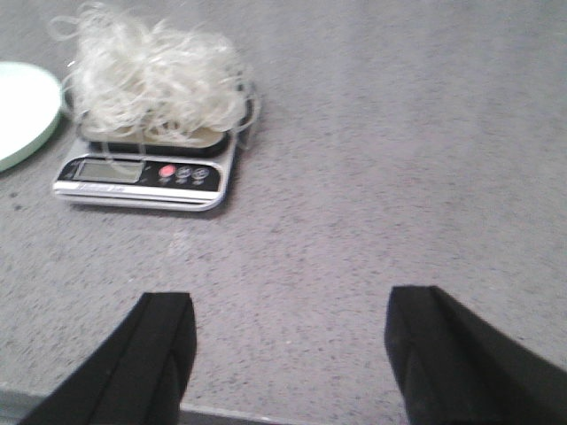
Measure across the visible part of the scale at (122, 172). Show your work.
Actual span ≈ 14.7 cm
Opposite edges: (63, 165), (231, 168)
Span in the image = sqrt((231 - 63)^2 + (168 - 165)^2) = 168 px
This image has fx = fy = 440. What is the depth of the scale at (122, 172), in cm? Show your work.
Depth = focal length * actual span / span in the image = 440 * 14.7 / 168 = 38.5 cm
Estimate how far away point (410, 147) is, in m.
0.432
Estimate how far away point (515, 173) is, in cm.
40.7
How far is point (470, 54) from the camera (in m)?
0.541
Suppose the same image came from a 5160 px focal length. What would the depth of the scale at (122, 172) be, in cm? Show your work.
Depth = focal length * actual span / span in the image = 5160 * 14.7 / 168 = 451.5 cm
